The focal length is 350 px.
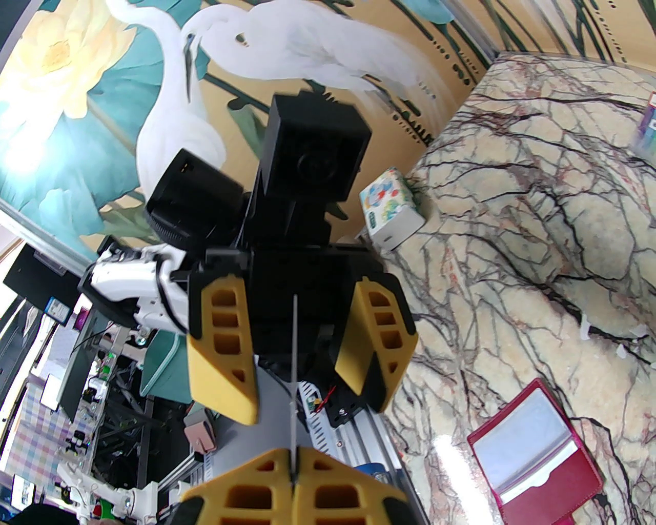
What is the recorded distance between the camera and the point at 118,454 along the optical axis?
288.0 centimetres

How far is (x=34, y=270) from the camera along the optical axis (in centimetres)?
72.4

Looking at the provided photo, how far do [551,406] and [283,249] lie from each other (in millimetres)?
304

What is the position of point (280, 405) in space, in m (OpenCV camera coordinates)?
(-0.031, 0.271, 0.626)

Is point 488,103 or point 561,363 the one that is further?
point 488,103

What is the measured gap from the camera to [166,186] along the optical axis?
0.726 feet

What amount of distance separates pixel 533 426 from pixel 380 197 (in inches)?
17.93

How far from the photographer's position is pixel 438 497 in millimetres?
288

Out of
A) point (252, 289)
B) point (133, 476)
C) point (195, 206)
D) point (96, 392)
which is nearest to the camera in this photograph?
point (252, 289)

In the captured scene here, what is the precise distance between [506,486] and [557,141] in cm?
46.3

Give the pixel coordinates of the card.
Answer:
(295, 358)

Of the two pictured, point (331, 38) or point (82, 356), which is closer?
point (331, 38)

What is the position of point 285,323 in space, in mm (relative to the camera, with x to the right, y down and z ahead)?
(-6, 33, 198)

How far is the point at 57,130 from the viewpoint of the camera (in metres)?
0.56

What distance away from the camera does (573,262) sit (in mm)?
292

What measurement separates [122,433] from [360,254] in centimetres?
387.2

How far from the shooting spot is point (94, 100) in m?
0.55

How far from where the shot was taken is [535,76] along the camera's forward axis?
44.5 centimetres
